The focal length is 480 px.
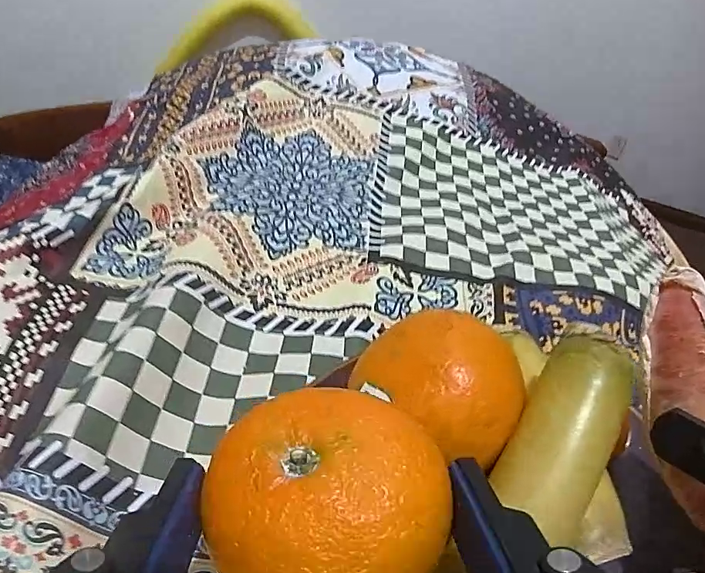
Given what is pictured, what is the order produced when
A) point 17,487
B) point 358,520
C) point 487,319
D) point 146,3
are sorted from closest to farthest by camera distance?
point 358,520 → point 17,487 → point 487,319 → point 146,3

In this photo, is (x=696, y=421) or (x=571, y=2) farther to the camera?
(x=571, y=2)

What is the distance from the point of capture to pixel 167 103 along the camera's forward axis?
0.42m

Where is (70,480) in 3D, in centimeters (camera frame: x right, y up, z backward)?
(-9.6, -6.4, -13.1)

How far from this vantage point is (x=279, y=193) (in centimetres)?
31.2

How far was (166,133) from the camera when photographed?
1.285 feet

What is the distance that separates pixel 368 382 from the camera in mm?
153

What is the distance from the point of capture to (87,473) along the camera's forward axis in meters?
0.14

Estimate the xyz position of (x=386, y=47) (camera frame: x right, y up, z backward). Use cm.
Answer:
(4.0, 26.7, -48.1)

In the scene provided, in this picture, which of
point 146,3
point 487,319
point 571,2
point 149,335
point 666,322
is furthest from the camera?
point 571,2

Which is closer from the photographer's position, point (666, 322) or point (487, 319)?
point (666, 322)

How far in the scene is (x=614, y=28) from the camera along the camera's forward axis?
114.9 cm

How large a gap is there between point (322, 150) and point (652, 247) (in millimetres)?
322

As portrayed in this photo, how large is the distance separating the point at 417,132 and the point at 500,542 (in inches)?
14.52

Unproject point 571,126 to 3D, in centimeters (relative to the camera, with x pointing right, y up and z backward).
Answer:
(73.7, 55.5, -142.1)

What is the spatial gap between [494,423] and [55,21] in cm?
142.4

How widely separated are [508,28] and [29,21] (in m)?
1.34

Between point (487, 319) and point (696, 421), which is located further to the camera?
point (487, 319)

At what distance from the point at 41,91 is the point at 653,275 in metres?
1.50

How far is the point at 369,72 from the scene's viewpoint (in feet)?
1.40

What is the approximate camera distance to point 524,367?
183mm

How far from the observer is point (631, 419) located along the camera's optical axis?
0.638 ft

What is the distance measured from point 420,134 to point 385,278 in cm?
18.6
